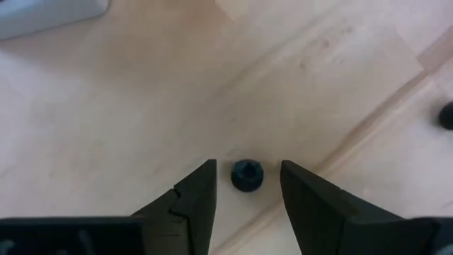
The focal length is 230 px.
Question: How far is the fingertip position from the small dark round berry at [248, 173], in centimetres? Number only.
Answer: 1.0

